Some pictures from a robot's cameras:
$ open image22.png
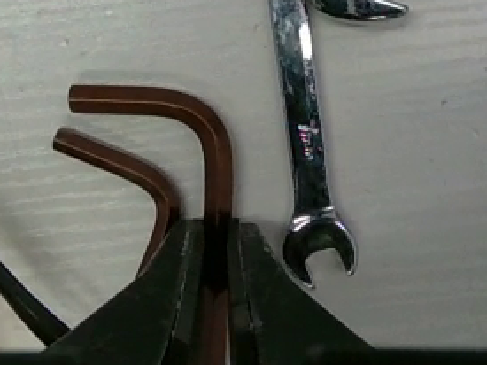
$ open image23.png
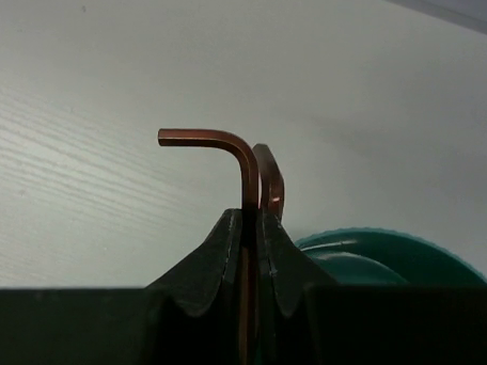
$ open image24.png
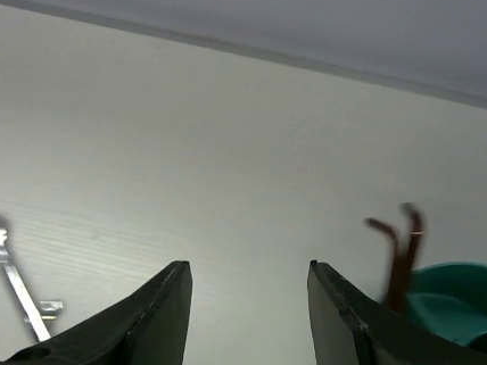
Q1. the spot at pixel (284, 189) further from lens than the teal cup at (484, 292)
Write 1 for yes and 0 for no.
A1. 1

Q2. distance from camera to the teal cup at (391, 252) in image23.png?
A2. 19.7 cm

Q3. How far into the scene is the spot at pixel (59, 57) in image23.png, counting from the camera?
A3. 28.8 cm

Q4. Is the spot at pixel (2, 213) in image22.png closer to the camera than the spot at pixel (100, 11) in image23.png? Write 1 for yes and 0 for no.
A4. 1

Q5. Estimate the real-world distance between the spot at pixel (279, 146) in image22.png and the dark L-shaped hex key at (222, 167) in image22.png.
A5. 1.3 cm

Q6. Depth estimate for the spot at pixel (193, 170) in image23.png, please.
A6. 27.5 cm

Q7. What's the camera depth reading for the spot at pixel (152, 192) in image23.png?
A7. 27.0 cm

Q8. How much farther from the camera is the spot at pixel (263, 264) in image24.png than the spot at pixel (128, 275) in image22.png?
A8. 20.1 cm

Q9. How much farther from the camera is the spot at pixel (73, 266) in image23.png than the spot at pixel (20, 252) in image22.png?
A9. 10.2 cm

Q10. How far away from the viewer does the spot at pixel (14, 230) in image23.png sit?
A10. 25.9 cm

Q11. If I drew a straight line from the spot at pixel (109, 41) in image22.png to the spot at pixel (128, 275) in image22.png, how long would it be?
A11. 5.1 cm

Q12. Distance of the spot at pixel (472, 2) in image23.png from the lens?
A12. 31.9 cm

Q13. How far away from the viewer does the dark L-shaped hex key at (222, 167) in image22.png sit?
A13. 14.7 cm

